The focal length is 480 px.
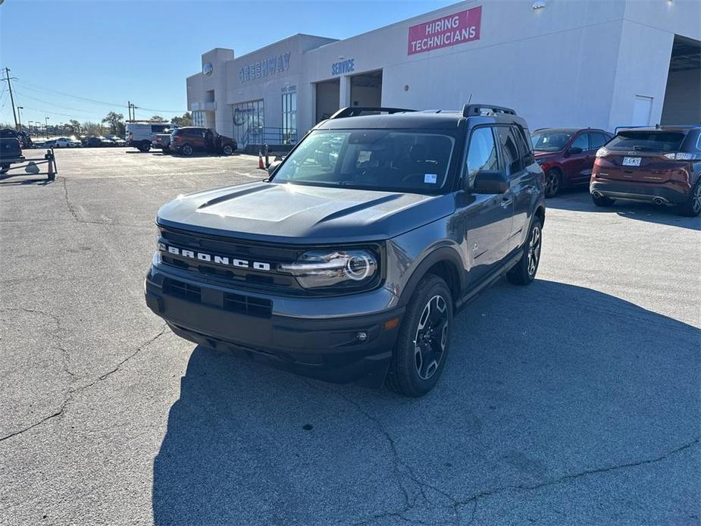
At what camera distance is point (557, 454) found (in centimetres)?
282

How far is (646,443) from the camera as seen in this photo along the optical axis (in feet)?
9.71

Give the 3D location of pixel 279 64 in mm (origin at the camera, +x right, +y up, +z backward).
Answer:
(-5385, 15037, -36469)

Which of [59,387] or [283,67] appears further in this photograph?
[283,67]

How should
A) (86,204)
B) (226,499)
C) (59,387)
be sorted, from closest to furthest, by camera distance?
1. (226,499)
2. (59,387)
3. (86,204)

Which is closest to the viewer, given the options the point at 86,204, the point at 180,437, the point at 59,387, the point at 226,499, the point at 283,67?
the point at 226,499

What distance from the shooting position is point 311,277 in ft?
9.05

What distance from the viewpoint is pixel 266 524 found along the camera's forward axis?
228 cm

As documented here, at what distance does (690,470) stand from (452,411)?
134 cm

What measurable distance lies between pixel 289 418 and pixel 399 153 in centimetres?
227

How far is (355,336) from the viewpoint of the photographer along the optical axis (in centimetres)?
274

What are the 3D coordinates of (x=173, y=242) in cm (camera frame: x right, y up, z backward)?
(-120, 14, -325)

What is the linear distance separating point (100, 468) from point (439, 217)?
254 cm

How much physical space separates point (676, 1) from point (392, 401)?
2031cm

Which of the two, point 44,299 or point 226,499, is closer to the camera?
point 226,499

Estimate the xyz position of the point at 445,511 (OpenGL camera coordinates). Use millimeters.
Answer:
(472, -1226, -2383)

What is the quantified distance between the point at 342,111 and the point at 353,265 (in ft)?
8.96

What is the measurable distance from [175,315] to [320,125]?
2.55 m

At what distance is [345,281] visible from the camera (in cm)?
279

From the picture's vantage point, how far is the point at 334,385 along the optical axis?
3539 millimetres

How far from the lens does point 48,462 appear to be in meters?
2.66

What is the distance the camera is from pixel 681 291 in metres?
5.81

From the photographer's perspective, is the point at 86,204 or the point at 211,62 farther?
the point at 211,62
